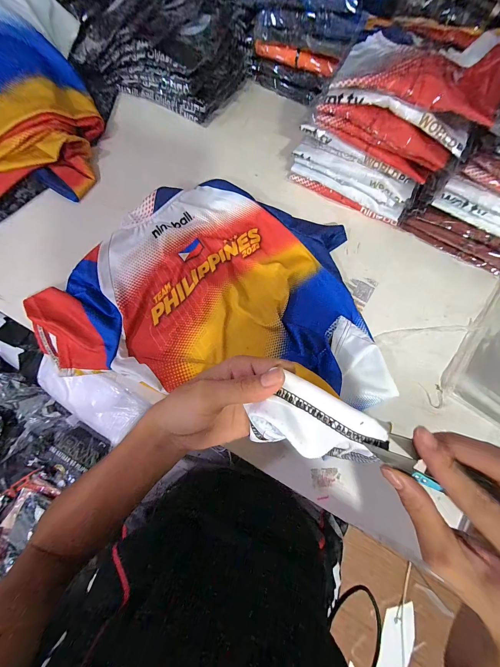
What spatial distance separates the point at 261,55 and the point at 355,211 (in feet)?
1.306

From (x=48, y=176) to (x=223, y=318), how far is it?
0.460 meters

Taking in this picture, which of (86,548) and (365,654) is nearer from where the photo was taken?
(86,548)

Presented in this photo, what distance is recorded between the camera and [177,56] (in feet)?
1.563

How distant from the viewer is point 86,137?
0.516m

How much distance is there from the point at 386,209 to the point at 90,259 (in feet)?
1.837

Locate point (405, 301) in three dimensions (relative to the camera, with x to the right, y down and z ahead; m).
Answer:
(0.294, -0.060, 0.475)

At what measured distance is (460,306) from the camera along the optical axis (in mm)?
467

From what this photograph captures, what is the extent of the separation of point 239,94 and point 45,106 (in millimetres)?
407

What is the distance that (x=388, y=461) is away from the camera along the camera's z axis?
172 millimetres

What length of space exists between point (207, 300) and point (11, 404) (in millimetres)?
1211

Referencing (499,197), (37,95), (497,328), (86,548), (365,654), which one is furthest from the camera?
(365,654)

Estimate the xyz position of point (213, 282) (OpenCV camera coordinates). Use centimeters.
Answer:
(-6.5, -9.2, 45.4)

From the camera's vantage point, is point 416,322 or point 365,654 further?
point 365,654

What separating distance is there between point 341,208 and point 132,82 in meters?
0.527

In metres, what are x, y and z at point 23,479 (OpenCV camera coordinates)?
(-0.850, 0.547, 0.945)

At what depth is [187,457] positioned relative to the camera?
424 millimetres

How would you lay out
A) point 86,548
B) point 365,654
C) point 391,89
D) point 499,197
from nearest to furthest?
point 86,548 → point 391,89 → point 499,197 → point 365,654

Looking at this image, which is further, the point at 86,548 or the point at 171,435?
the point at 86,548

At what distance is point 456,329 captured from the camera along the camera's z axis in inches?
17.77

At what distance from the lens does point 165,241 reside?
0.470 metres

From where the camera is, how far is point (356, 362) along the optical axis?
41.4 centimetres

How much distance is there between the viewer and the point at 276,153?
0.548m
